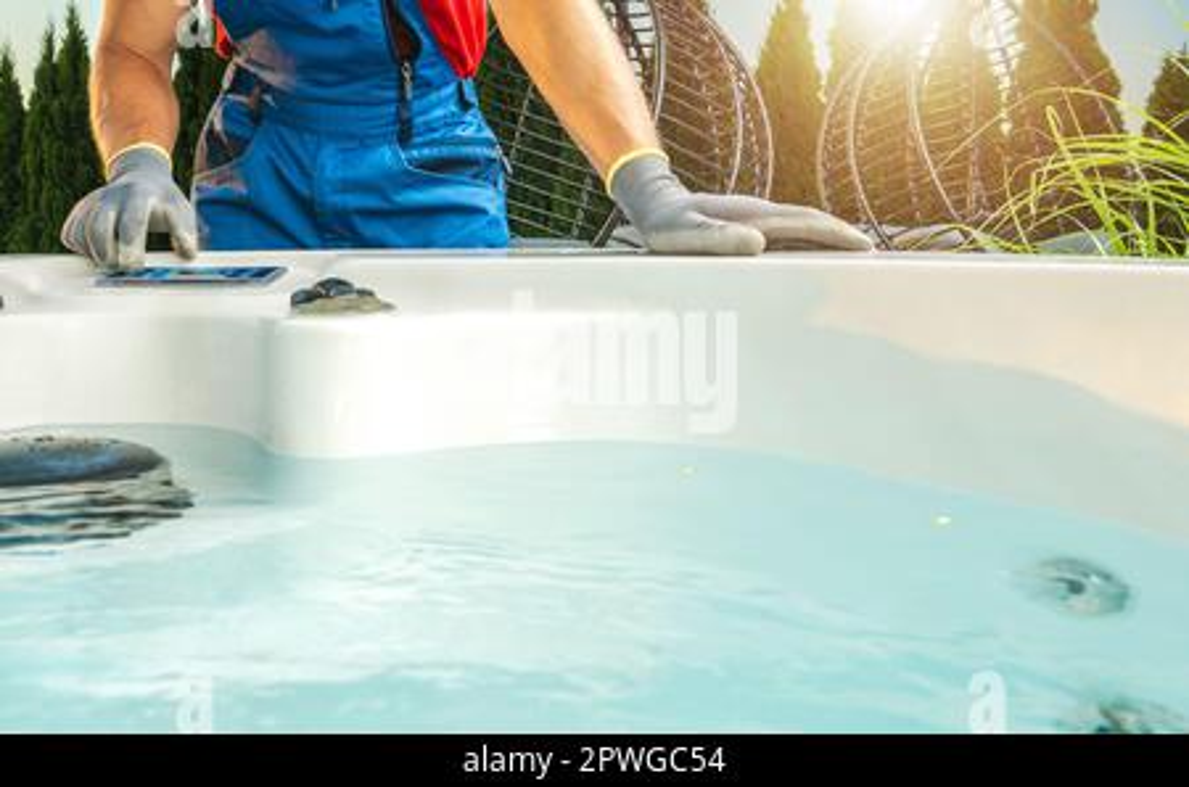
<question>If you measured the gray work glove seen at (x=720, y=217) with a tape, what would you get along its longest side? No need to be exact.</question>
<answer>about 22 cm</answer>
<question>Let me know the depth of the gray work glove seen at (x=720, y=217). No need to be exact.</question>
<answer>about 192 cm</answer>
